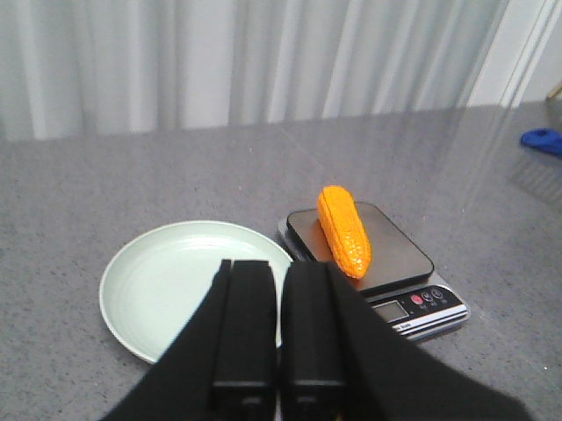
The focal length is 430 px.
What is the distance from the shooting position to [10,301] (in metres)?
0.411

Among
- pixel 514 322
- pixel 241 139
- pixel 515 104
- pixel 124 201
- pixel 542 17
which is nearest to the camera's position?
pixel 514 322

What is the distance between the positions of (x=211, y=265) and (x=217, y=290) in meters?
0.394

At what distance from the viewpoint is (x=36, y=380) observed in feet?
1.148

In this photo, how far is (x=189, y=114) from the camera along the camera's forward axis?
78.2 cm

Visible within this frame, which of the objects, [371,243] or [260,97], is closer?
[371,243]

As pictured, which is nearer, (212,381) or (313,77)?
(212,381)

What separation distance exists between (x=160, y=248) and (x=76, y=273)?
0.282 feet

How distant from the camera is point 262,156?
28.77 inches

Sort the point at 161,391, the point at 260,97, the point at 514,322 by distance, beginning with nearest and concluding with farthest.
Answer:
the point at 161,391, the point at 514,322, the point at 260,97

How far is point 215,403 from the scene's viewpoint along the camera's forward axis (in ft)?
0.239

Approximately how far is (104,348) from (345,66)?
2.242 feet

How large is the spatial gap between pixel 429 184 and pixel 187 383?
717mm

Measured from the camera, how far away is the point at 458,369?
41.9 centimetres

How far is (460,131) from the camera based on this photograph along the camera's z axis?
960 millimetres

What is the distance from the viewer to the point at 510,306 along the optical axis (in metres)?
0.504

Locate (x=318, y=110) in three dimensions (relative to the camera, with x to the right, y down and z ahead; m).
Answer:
(0.077, -0.169, 0.907)

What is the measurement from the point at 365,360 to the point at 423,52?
0.997m

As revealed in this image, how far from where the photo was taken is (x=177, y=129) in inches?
30.28

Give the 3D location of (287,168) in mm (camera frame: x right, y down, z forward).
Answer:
(10, -37, 709)

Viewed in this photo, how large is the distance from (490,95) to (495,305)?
0.783 meters

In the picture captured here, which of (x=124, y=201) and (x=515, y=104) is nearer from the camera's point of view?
(x=124, y=201)

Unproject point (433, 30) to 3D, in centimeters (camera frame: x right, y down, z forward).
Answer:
(32.7, -34.8, 93.7)
